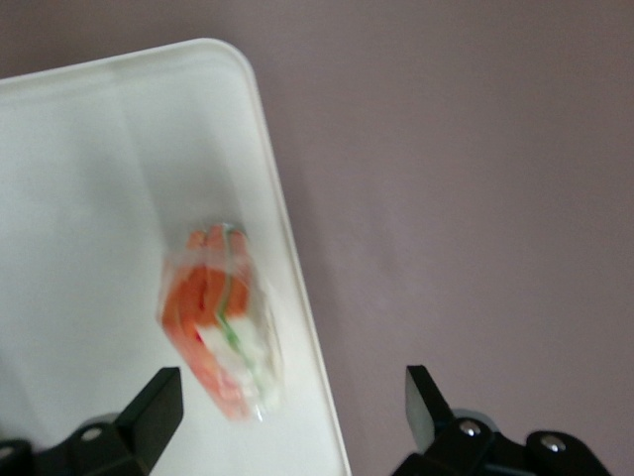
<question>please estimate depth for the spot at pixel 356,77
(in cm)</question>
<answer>29.0</answer>
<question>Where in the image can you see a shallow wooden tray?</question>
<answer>No shallow wooden tray in this image.</answer>
